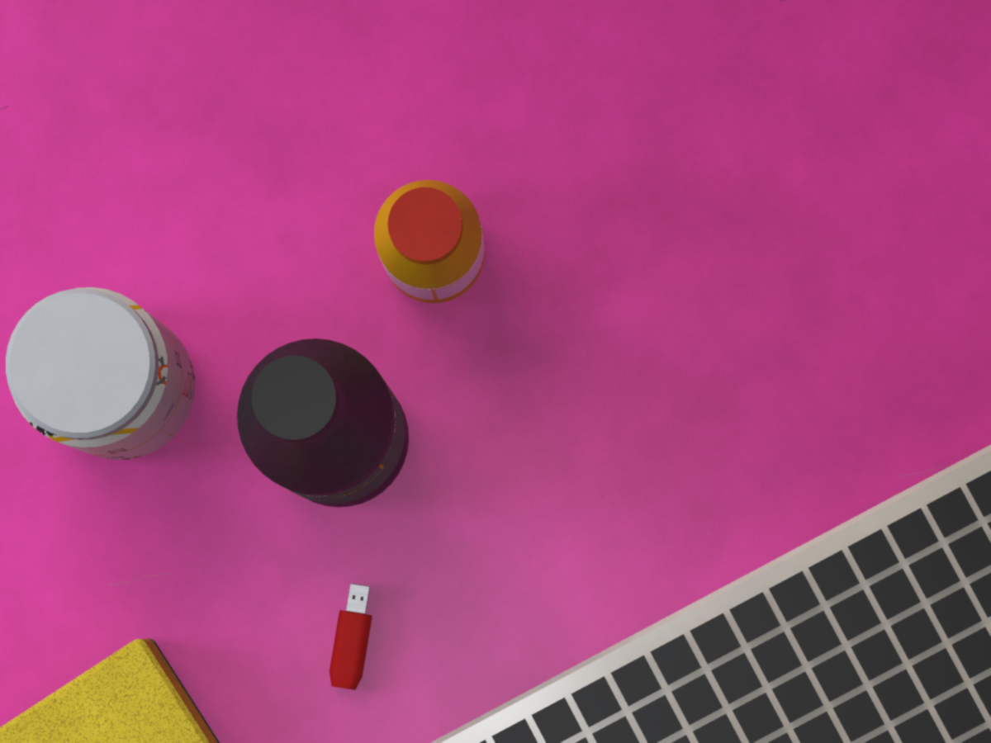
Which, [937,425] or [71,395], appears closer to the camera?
[71,395]

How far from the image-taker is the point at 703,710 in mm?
1260

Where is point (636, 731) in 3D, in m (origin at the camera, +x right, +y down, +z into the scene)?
(0.060, 0.152, 1.263)

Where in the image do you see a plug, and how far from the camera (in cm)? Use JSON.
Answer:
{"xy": [351, 640], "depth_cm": 127.1}

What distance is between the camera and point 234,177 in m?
1.30

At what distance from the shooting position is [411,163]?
1.30m

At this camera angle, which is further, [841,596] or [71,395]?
[841,596]

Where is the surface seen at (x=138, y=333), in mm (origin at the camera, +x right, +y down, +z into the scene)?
(-141, -15, 1176)

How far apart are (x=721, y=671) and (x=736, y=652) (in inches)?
0.42

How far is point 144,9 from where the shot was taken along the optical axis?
1.31 m

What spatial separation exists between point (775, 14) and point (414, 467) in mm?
253

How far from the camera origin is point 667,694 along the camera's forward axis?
1.26m

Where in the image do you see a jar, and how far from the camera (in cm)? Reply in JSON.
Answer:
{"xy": [99, 374], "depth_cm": 117.5}

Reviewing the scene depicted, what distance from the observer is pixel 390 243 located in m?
1.22

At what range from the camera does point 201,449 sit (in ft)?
4.23

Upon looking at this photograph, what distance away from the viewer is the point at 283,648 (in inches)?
50.50

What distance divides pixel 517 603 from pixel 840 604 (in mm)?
138

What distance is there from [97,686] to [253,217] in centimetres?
21.4
